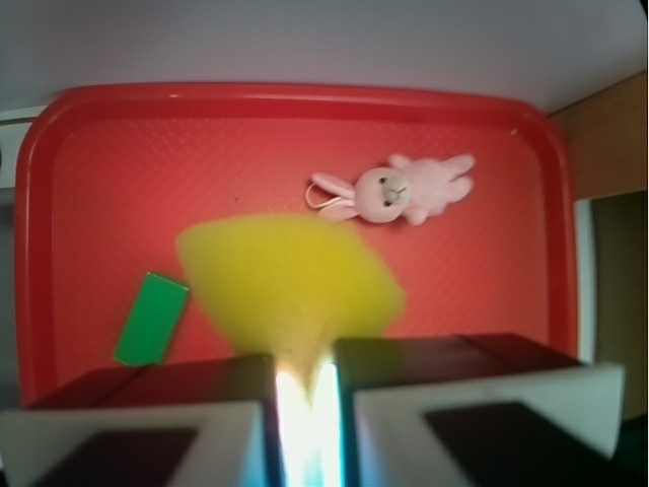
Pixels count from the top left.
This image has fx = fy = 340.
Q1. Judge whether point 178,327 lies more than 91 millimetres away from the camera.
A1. Yep

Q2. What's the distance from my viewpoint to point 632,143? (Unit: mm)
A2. 206 millimetres

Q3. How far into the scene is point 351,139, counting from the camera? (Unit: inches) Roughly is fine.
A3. 10 inches

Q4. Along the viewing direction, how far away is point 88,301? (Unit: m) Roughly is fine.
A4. 0.21 metres

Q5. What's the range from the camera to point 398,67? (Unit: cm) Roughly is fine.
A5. 21 centimetres

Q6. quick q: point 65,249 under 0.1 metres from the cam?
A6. Nope

